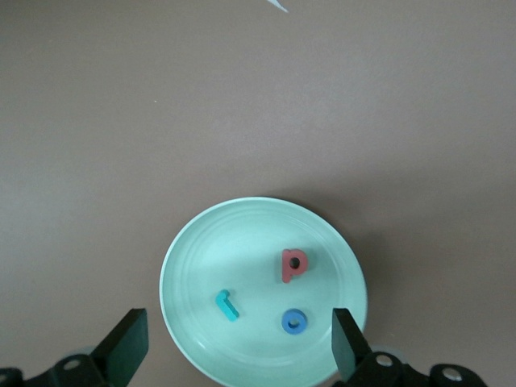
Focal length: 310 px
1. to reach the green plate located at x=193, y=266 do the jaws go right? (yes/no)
No.
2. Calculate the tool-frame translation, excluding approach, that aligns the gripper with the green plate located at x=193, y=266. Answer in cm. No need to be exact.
6 left, 2 down
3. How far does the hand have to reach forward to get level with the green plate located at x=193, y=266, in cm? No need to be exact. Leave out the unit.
15
